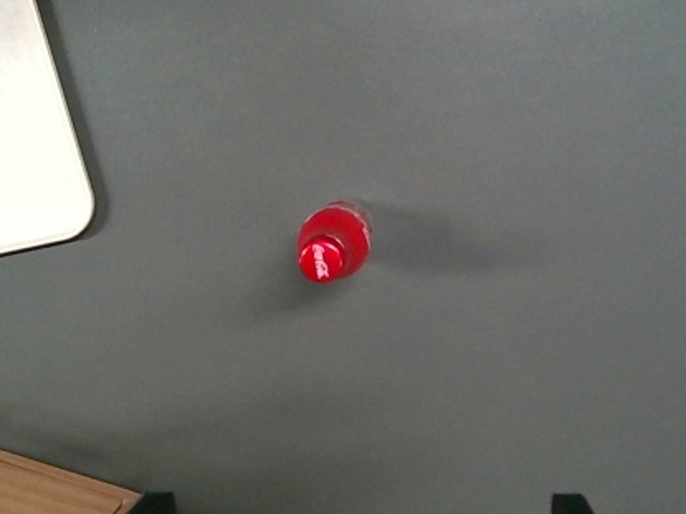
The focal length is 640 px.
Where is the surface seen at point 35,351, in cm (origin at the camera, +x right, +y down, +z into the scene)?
(-29.1, 9.0, 62.4)

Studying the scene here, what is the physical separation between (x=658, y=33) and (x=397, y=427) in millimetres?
426

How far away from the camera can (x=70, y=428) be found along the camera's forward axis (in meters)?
0.635

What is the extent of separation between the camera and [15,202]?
601 mm

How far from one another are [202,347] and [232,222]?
124 millimetres

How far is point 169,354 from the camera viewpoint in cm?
61.5

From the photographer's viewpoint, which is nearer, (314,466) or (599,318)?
(599,318)

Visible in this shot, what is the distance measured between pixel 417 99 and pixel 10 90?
0.355m

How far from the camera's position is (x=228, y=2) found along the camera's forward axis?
1.835 feet

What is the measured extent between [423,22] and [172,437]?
45.1 centimetres

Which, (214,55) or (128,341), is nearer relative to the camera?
(214,55)

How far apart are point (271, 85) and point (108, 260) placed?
0.721 feet

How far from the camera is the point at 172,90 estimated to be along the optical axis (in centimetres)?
57.5

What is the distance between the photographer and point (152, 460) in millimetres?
634

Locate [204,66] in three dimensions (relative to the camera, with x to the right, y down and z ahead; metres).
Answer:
(-0.119, -0.164, 0.569)

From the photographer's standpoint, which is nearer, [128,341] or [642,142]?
[642,142]

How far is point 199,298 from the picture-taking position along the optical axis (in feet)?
1.980

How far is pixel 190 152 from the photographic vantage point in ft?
1.910

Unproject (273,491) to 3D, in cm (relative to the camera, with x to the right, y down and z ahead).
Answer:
(-6.8, 23.4, 62.9)

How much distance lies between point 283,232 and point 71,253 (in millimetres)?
196

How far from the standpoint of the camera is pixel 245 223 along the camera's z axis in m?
0.589
